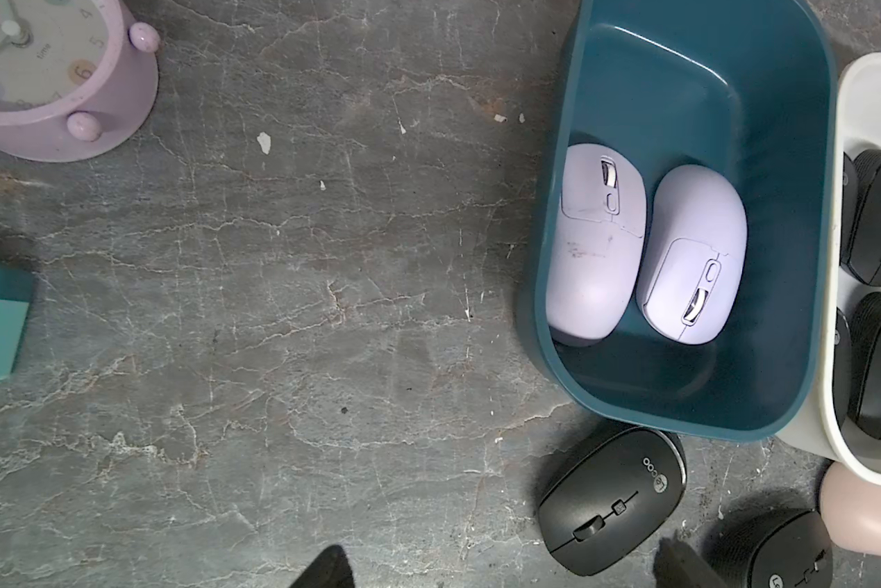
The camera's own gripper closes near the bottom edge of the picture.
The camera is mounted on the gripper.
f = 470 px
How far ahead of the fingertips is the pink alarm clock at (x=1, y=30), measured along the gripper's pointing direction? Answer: ~0.160 m.
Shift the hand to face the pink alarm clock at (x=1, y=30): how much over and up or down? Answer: 0.210 m to the left and 0.098 m up.
